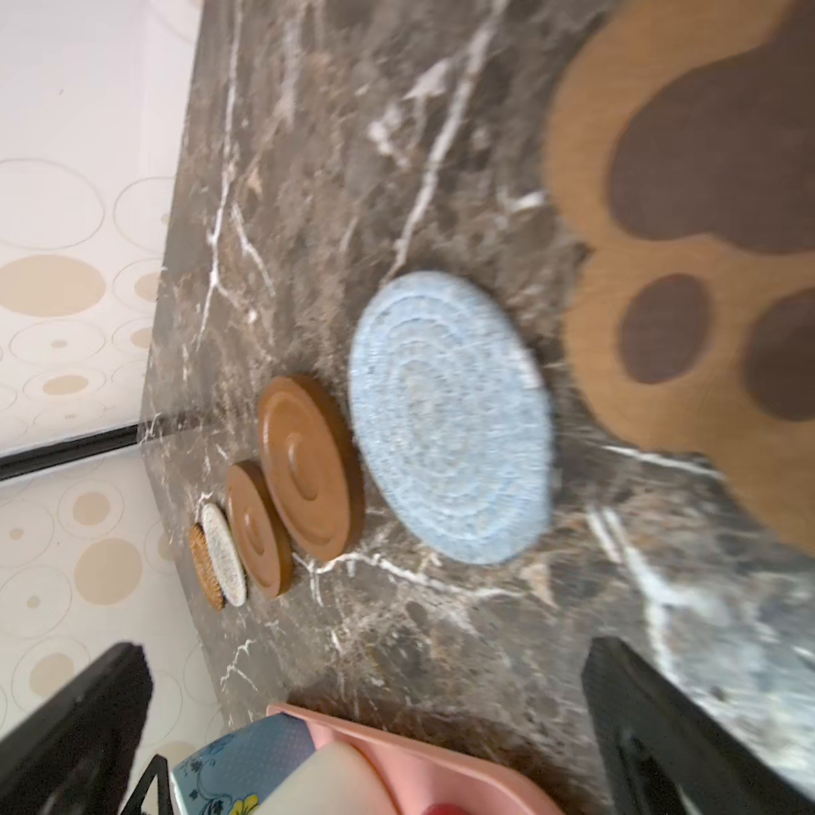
shift to point the jaws at the paw coaster at (774,282): Right by 82 mm and up by 67 mm
remaining TCP advance to the paw coaster at (774,282): 29 mm
